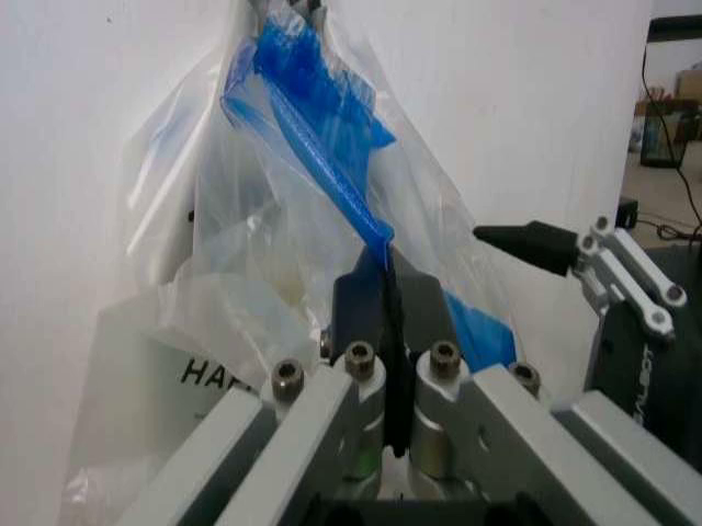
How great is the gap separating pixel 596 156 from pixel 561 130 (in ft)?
0.28

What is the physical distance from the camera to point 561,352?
57.3 cm

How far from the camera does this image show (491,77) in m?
0.40

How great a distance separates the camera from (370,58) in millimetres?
338

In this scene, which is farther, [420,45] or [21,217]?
[420,45]

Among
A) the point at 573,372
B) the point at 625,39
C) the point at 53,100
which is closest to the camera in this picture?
the point at 53,100

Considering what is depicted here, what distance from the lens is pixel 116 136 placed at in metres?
0.27

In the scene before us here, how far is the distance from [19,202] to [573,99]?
0.58 meters

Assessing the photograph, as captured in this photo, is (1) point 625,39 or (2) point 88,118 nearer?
(2) point 88,118

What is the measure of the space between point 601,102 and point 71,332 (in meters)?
0.64

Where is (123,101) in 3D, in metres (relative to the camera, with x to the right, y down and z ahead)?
(-0.173, -0.094, 0.270)

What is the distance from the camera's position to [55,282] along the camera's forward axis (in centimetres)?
27.8

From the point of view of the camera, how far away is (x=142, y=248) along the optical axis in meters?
0.23

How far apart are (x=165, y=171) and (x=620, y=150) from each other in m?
0.59

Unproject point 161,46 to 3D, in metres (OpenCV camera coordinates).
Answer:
(-0.144, -0.126, 0.271)

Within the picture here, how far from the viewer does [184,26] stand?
27.4 cm

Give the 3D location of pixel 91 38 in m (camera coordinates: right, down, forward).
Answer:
(-0.186, -0.123, 0.254)

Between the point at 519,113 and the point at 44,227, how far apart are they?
47.8 centimetres

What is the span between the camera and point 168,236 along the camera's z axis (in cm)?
24.4

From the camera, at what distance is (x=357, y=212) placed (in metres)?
0.12

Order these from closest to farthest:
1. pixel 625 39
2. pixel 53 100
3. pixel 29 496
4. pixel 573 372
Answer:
pixel 53 100 → pixel 29 496 → pixel 625 39 → pixel 573 372

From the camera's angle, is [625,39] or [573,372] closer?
[625,39]

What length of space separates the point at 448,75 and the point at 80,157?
1.111 ft
